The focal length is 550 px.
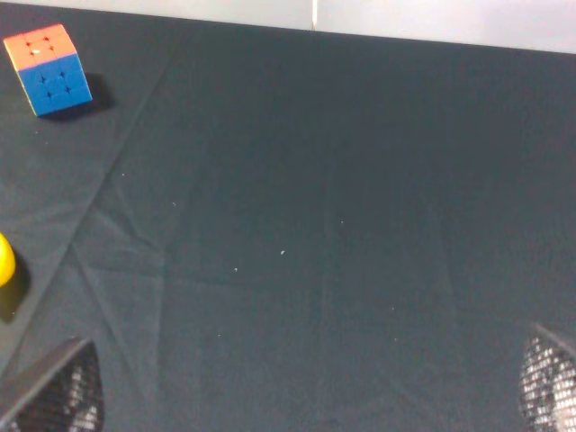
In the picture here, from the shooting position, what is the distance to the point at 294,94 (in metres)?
0.566

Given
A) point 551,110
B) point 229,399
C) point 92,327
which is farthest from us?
point 551,110

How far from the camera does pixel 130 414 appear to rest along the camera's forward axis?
362mm

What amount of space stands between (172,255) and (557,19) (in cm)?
47.2

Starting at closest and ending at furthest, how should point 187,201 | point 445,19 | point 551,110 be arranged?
1. point 187,201
2. point 551,110
3. point 445,19

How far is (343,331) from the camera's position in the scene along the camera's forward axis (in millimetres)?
399

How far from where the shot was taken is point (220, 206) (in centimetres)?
47.2

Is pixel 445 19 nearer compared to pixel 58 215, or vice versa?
pixel 58 215

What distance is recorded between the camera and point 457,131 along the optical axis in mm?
532

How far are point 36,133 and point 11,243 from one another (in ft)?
0.427

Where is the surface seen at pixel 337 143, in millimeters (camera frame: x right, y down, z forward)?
(45, -70, 522)

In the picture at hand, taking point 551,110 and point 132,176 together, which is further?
point 551,110

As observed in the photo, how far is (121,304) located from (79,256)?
0.195ft

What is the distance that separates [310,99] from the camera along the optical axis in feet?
1.844

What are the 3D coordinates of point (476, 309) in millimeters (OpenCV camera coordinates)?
(139, 69, 412)

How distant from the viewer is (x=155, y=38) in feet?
2.062

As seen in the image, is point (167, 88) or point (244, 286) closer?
point (244, 286)

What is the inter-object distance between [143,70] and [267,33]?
14.9 centimetres

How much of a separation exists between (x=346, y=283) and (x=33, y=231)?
26.0 cm

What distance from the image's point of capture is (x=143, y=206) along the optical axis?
0.472m

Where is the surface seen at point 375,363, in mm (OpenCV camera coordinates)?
(60, 103, 385)

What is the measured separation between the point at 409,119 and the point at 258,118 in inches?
5.84

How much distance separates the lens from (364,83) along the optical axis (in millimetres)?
579
